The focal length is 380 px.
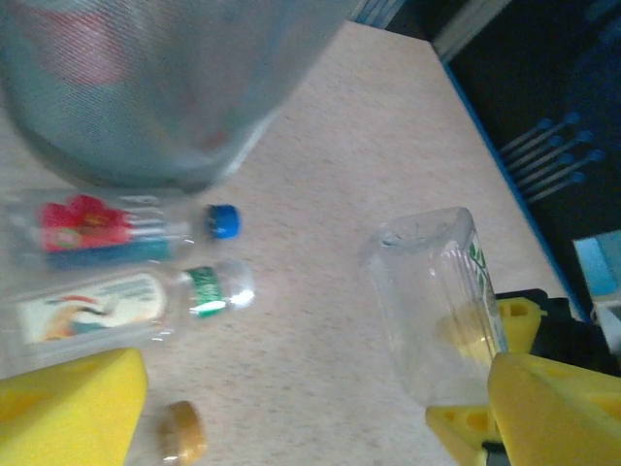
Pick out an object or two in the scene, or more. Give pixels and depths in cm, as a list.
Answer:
- red-label bottle (97,228): 25.5 cm
- white-label bottle (116,306): 23.8 cm

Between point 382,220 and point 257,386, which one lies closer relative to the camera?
point 257,386

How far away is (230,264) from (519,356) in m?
0.247

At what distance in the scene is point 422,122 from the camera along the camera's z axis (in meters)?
0.631

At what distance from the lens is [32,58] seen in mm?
209

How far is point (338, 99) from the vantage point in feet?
1.775

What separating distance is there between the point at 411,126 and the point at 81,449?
0.614 metres

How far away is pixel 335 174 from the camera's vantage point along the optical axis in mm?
474

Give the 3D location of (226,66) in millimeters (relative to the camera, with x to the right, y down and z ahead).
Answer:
(-46, -91, 207)

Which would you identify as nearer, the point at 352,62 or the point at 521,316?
the point at 521,316

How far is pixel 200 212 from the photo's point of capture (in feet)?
1.177

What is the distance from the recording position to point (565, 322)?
207 millimetres

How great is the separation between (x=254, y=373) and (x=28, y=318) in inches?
6.79

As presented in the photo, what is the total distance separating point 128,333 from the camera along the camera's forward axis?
0.786 ft

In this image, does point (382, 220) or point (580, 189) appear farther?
point (580, 189)

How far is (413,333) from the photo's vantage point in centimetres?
19.2

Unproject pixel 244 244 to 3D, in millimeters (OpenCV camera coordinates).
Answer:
(-65, 11, 369)

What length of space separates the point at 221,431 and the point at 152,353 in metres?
0.080
